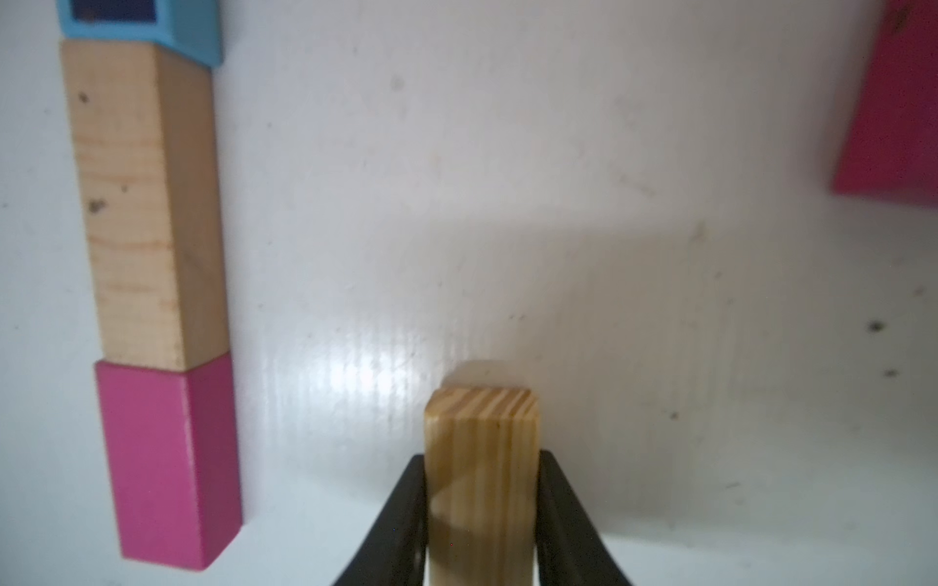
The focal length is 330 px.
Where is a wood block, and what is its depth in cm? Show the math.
Location: (480, 424)
Edge pixels: (427, 486), (536, 486)
Span in the image = 536 - 427 = 109 px
Actual span ≈ 2.7 cm
Depth = focal length * actual span / span in the image = 330 * 2.7 / 109 = 8.2 cm
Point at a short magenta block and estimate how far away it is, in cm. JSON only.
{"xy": [167, 413], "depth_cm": 9.4}
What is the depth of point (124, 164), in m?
0.084
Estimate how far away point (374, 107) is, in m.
0.089
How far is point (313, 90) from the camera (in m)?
0.089
